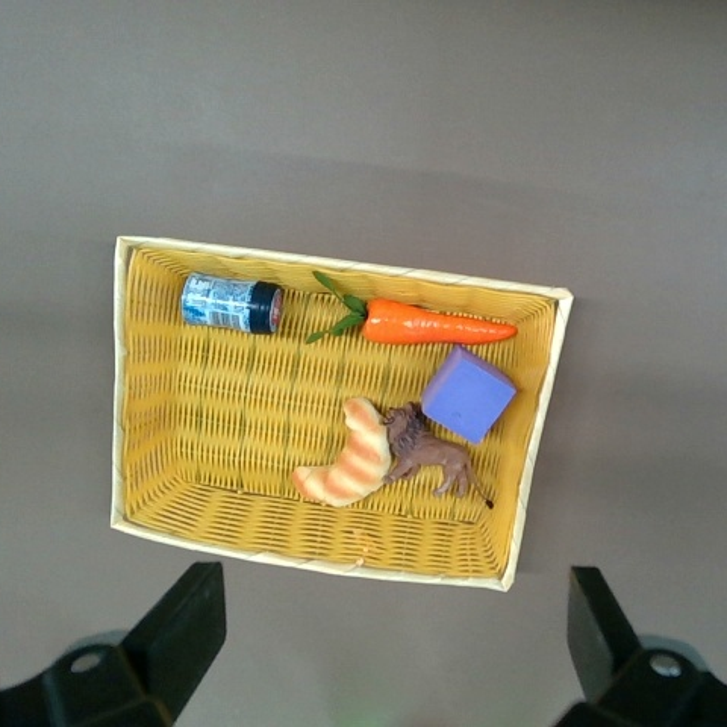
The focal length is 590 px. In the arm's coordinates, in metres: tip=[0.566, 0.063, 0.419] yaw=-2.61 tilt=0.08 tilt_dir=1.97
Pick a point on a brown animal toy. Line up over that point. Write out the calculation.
Brown animal toy: at (430, 456)
Where the gripper would land: (430, 345)
Error right in the picture ≈ 0.000 m
Error up in the picture ≈ -0.109 m
Picture right, in the arm's axes = (cos(yaw), sin(yaw)) = (cos(-2.61), sin(-2.61)) = (-0.862, -0.507)
Picture up, in the arm's axes = (-sin(yaw), cos(yaw)) = (0.507, -0.862)
Move = error right × picture right + error up × picture up = 0.000 × (-0.862, -0.507) + (-0.109) × (0.507, -0.862) = (-0.055, 0.094) m
New position = tip + move = (0.566, 0.063) + (-0.055, 0.094) = (0.511, 0.157) m
Distance to move = √((-0.055)² + 0.094²) = 0.109 m
Lined up before the move (within 0.02 m)? 0.109 ≥ 0.02, so no
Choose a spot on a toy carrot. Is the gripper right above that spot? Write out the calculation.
Toy carrot: at (424, 324)
Where the gripper would land: (430, 345)
Error right in the picture ≈ -0.004 m
Error up in the picture ≈ 0.021 m
Picture right, in the arm's axes = (cos(yaw), sin(yaw)) = (cos(-2.61), sin(-2.61)) = (-0.862, -0.507)
Picture up, in the arm's axes = (-sin(yaw), cos(yaw)) = (0.507, -0.862)
Move = error right × picture right + error up × picture up = -0.004 × (-0.862, -0.507) + 0.021 × (0.507, -0.862) = (0.014, -0.016) m
New position = tip + move = (0.566, 0.063) + (0.014, -0.016) = (0.580, 0.047) m
Distance to move = √(0.014² + (-0.016)²) = 0.021 m
Lined up (within 0.02 m)? 0.021 ≥ 0.02, so no
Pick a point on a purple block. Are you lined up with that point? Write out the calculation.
Purple block: at (468, 393)
Where the gripper would land: (430, 345)
Error right in the picture ≈ 0.035 m
Error up in the picture ≈ -0.038 m
Picture right, in the arm's axes = (cos(yaw), sin(yaw)) = (cos(-2.61), sin(-2.61)) = (-0.862, -0.507)
Picture up, in the arm's axes = (-sin(yaw), cos(yaw)) = (0.507, -0.862)
Move = error right × picture right + error up × picture up = 0.035 × (-0.862, -0.507) + (-0.038) × (0.507, -0.862) = (-0.049, 0.015) m
New position = tip + move = (0.566, 0.063) + (-0.049, 0.015) = (0.517, 0.078) m
Distance to move = √((-0.049)² + 0.015²) = 0.051 m
Lined up (within 0.02 m)? 0.051 ≥ 0.02, so no
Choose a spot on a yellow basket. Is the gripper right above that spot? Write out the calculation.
Yellow basket: at (317, 561)
Where the gripper would land: (430, 345)
Error right in the picture ≈ -0.111 m
Error up in the picture ≈ -0.202 m
Picture right, in the arm's axes = (cos(yaw), sin(yaw)) = (cos(-2.61), sin(-2.61)) = (-0.862, -0.507)
Picture up, in the arm's axes = (-sin(yaw), cos(yaw)) = (0.507, -0.862)
Move = error right × picture right + error up × picture up = -0.111 × (-0.862, -0.507) + (-0.202) × (0.507, -0.862) = (-0.007, 0.230) m
New position = tip + move = (0.566, 0.063) + (-0.007, 0.230) = (0.559, 0.293) m
Distance to move = √((-0.007)² + 0.230²) = 0.230 m
Lined up (within 0.02 m)? 0.230 ≥ 0.02, so no
